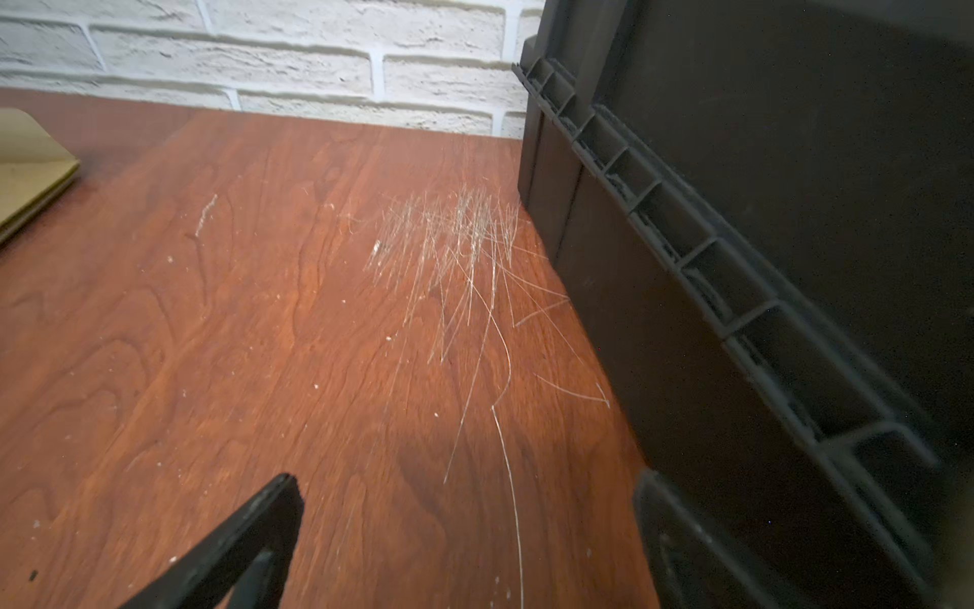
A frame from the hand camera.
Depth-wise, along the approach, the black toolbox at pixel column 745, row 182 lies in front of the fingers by 1.7 in.
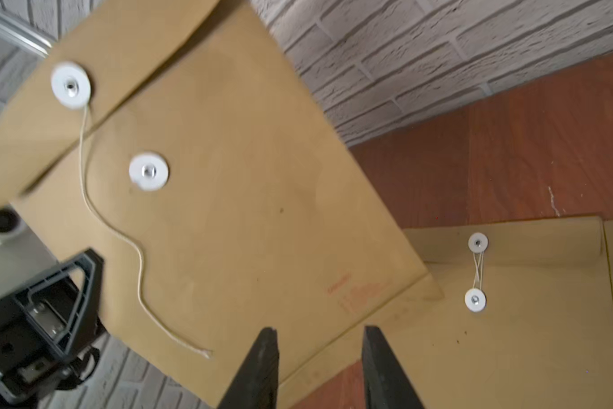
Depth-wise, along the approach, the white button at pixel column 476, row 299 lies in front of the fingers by 7.5 in.
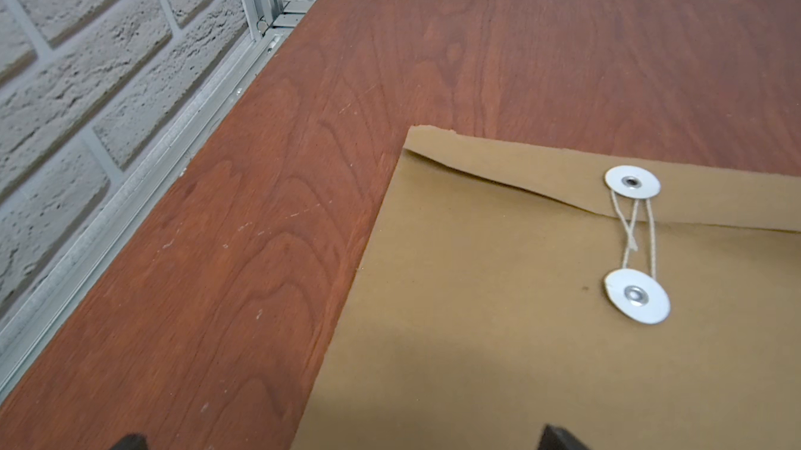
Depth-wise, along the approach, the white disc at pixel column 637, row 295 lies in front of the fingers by 2.9 in.
